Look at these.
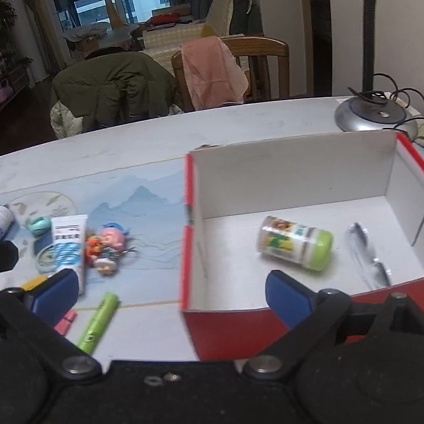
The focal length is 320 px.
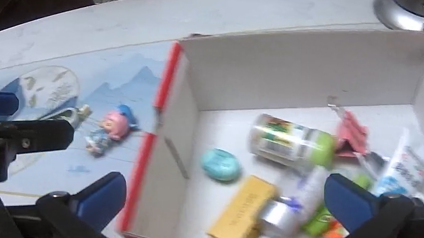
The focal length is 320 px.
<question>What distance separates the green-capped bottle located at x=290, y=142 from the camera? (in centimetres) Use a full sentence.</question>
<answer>The depth at the green-capped bottle located at x=290, y=142 is 30.1 centimeters.</answer>
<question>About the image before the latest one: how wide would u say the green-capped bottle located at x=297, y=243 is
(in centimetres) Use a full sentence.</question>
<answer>The real-world width of the green-capped bottle located at x=297, y=243 is close to 4.3 centimeters.</answer>
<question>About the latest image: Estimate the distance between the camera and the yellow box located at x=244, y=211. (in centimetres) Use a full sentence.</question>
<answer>The z-distance from the camera to the yellow box located at x=244, y=211 is 27.1 centimeters.</answer>
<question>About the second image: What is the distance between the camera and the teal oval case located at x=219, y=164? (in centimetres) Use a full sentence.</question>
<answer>As far as I can tell, the teal oval case located at x=219, y=164 is 32.4 centimeters from the camera.</answer>
